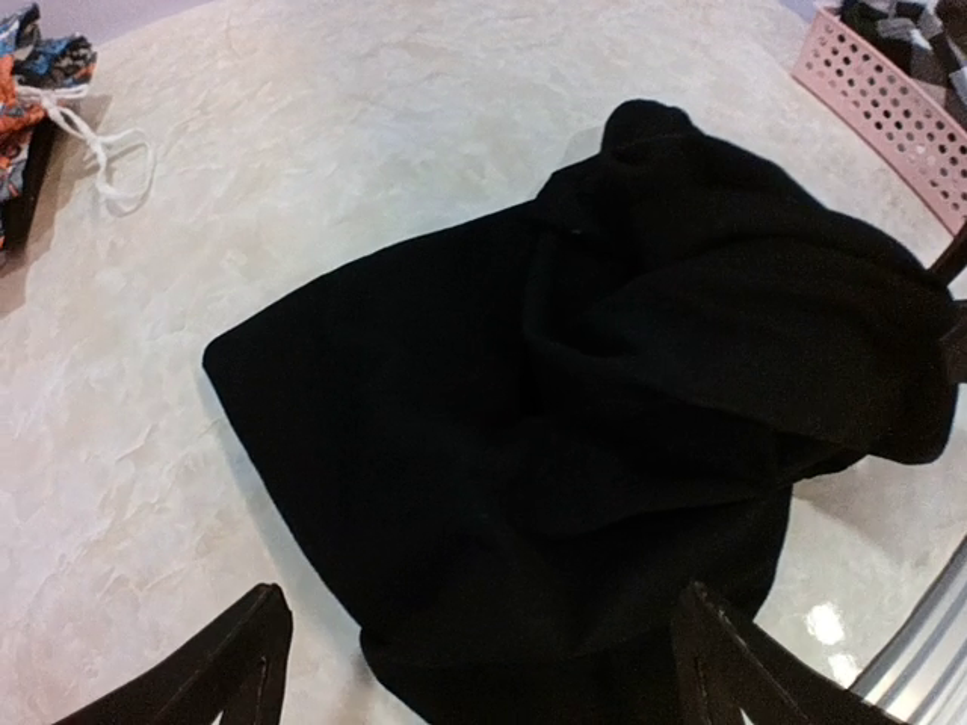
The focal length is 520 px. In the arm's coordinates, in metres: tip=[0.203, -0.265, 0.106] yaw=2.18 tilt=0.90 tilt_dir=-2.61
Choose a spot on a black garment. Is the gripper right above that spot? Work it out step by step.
Black garment: at (546, 414)
Going straight down, the gripper lands at: (460, 611)
Offset right in the image ≈ 0.035 m
Offset up in the image ≈ 0.074 m
Image right, in the arm's axes = (cos(yaw), sin(yaw)) = (cos(2.18), sin(2.18)) = (-0.572, 0.820)
Image up, in the arm's axes = (-sin(yaw), cos(yaw)) = (-0.820, -0.572)
Move = offset right × image right + offset up × image up = 0.035 × (-0.572, 0.820) + 0.074 × (-0.820, -0.572) = (-0.081, -0.014) m
Target = tip + move = (0.203, -0.265) + (-0.081, -0.014) = (0.122, -0.279) m
Length of the move = √((-0.081)² + (-0.014)²) = 0.082 m
Lined up (within 0.02 m)? 0.082 ≥ 0.02, so no
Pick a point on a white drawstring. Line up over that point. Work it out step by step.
White drawstring: at (65, 117)
Going straight down, the gripper lands at: (460, 611)
Offset right in the image ≈ -0.262 m
Offset up in the image ≈ 0.245 m
Image right, in the arm's axes = (cos(yaw), sin(yaw)) = (cos(2.18), sin(2.18)) = (-0.572, 0.820)
Image up, in the arm's axes = (-sin(yaw), cos(yaw)) = (-0.820, -0.572)
Move = offset right × image right + offset up × image up = -0.262 × (-0.572, 0.820) + 0.245 × (-0.820, -0.572) = (-0.051, -0.355) m
Target = tip + move = (0.203, -0.265) + (-0.051, -0.355) = (0.152, -0.620) m
Length of the move = √((-0.051)² + (-0.355)²) = 0.359 m
Lined up before moving (within 0.02 m)? 0.359 ≥ 0.02, so no
